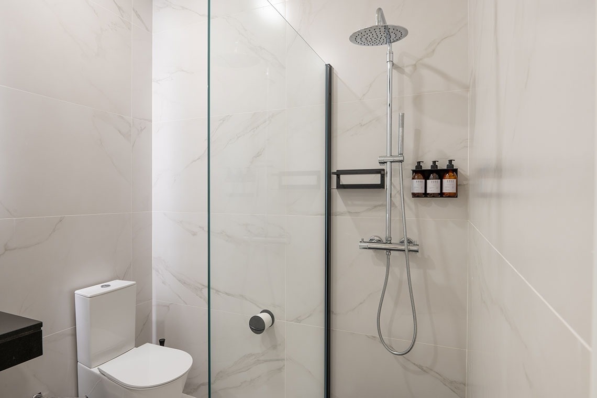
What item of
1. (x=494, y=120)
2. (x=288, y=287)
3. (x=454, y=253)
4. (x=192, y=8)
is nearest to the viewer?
(x=494, y=120)

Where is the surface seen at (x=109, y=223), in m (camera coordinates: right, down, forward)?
(-1.13, 0.14, 2.02)

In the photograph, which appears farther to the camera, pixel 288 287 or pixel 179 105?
pixel 179 105

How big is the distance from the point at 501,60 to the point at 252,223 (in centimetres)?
74

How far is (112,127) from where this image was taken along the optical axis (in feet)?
6.67

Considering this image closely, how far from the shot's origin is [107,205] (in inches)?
79.0

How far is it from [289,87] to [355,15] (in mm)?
713

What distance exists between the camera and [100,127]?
6.44ft

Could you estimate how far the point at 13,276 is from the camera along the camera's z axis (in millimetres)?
1574

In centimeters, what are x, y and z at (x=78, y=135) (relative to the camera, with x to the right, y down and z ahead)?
(-120, -35, 184)

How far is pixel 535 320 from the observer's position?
0.29m

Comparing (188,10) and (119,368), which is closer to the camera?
(119,368)

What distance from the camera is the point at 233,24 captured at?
37.1 inches

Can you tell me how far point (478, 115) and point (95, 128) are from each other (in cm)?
194

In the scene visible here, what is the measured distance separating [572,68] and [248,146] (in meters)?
0.85

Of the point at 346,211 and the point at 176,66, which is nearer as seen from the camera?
the point at 346,211

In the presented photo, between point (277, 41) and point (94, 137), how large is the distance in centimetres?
136

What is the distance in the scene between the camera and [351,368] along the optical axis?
1669 millimetres

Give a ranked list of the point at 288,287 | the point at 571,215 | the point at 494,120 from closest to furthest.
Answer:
the point at 571,215
the point at 494,120
the point at 288,287

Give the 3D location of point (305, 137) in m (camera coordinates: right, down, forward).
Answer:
(0.03, -0.25, 1.39)

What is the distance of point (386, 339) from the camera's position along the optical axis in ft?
5.28

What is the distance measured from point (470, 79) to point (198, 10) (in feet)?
5.60

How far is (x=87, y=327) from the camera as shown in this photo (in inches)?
69.6
